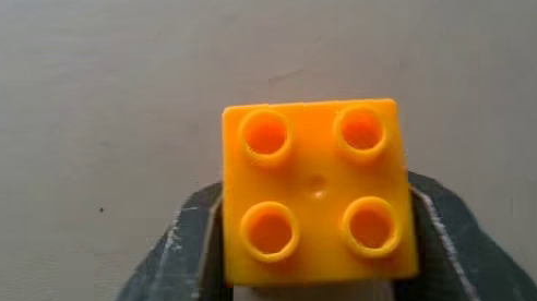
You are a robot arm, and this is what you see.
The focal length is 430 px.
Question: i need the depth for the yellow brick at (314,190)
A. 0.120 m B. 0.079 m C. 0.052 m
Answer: B. 0.079 m

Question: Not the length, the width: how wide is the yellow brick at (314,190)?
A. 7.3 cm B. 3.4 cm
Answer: B. 3.4 cm

